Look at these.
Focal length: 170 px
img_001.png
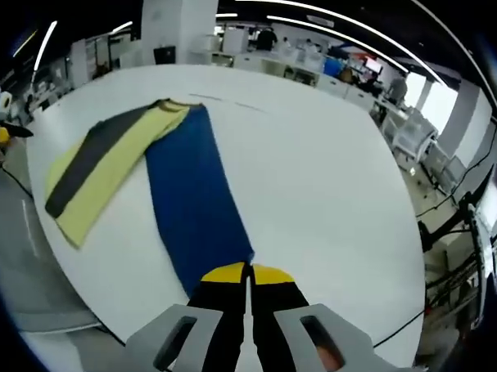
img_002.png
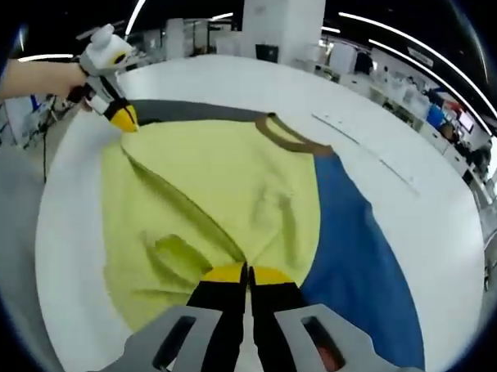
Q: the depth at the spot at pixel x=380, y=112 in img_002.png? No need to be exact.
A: Approximately 0.51 meters.
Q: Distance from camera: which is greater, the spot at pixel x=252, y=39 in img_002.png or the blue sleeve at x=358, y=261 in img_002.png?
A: The spot at pixel x=252, y=39 in img_002.png.
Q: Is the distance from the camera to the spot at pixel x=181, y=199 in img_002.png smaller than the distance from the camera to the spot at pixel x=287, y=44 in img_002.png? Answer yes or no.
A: Yes.
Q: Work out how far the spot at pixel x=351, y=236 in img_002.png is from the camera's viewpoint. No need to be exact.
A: Approximately 0.14 meters.
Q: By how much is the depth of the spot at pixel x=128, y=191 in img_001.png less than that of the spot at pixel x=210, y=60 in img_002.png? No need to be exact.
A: 0.74 meters.
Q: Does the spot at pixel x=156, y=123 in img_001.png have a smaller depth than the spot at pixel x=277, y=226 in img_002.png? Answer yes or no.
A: No.
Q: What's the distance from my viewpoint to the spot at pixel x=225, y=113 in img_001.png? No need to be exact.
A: Approximately 0.42 meters.
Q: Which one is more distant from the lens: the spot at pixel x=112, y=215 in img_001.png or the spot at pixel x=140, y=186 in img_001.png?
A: The spot at pixel x=140, y=186 in img_001.png.
